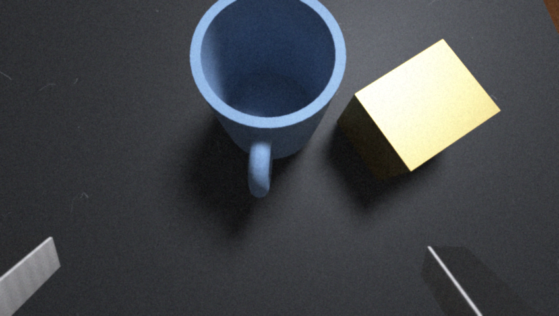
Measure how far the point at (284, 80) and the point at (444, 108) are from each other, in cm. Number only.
10.6
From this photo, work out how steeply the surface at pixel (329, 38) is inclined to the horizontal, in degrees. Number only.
89
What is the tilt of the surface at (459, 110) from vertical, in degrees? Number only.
90
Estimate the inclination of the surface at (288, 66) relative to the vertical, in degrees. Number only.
2
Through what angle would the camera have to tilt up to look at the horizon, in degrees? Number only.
80
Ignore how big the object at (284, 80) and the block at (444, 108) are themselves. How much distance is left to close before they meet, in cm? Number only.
1.3
